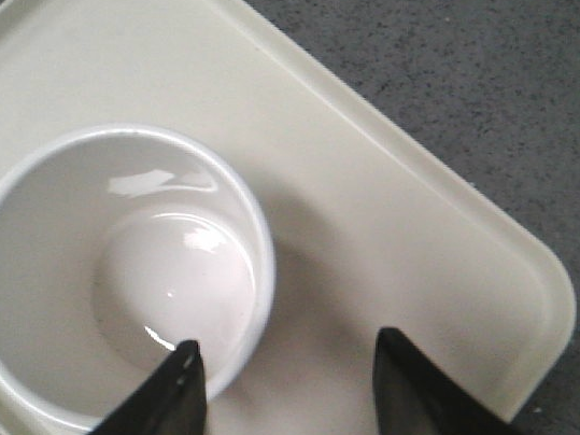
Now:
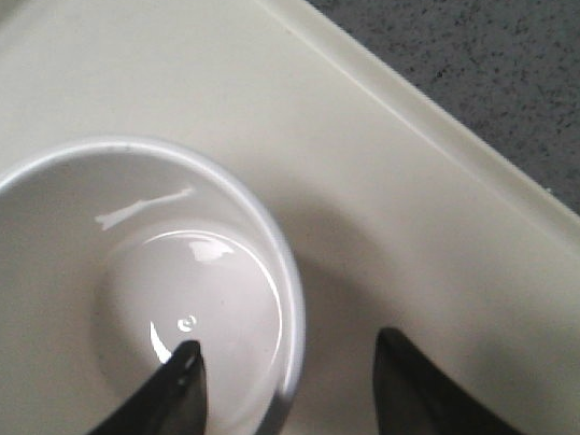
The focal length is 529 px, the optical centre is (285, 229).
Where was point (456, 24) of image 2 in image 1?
[396, 46]
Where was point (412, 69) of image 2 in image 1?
[360, 83]
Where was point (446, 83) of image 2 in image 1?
[387, 95]
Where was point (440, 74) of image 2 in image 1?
[383, 88]
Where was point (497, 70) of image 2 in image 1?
[429, 85]
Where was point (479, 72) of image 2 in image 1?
[414, 87]
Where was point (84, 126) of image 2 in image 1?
[80, 126]
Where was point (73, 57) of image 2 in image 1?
[70, 67]
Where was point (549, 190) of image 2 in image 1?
[471, 183]
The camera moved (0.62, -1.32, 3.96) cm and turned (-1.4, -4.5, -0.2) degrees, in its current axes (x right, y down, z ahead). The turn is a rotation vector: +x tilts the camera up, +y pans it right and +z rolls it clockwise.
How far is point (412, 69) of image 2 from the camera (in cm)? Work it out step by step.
Same point in image 1: (360, 83)
Lens distortion: small
With the camera's turn undone = (360, 83) rotated by (1.4, 4.5, 0.2) degrees = (404, 67)
Parallax in x = 404 - 412 = -8 px, too small to triangulate
Depth ≈ 22.6 cm
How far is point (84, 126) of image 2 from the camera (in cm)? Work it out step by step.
Same point in image 1: (80, 126)
Lens distortion: small
With the camera's turn undone = (80, 126) rotated by (1.4, 4.5, 0.2) degrees = (126, 115)
Parallax in x = 126 - 84 = 42 px
Pixels from centre = 126 - 285 = -159 px
Depth = (focal length × move right - pixels from centre × move ahead) / parallax = (529 × 0.62 - (-159) × 3.96) / 42 = (327.98 - (-629.64)) / 42 = 957.62 / 42 = 22.8 cm
